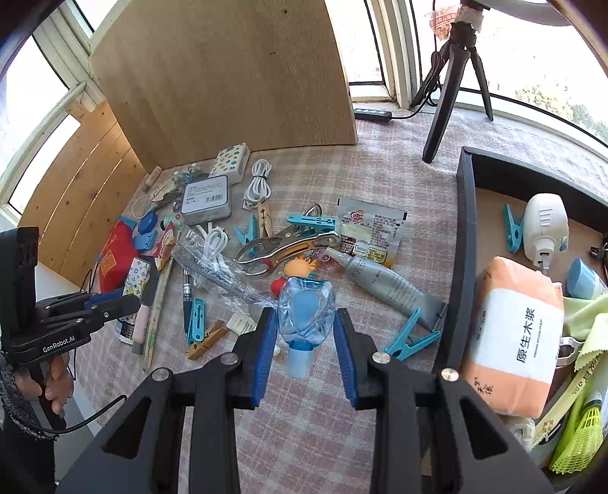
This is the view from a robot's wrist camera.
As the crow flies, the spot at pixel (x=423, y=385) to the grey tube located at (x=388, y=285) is 13 cm.
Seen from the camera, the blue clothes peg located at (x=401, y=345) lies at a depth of 16 cm.
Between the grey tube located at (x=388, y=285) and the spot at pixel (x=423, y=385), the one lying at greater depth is the grey tube located at (x=388, y=285).
